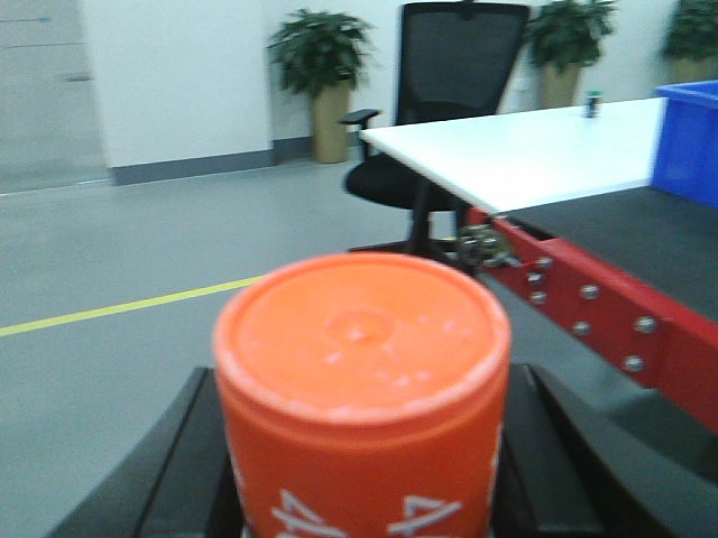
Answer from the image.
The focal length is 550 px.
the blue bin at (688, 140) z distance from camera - 0.91 m
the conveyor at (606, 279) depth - 0.72 m
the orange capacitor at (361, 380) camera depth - 0.08 m
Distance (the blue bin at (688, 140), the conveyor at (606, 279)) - 0.36 m
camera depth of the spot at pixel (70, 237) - 3.60 m
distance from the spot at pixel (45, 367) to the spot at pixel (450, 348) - 2.62 m
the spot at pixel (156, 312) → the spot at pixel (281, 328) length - 2.81 m
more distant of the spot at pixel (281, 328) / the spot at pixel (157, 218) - the spot at pixel (157, 218)
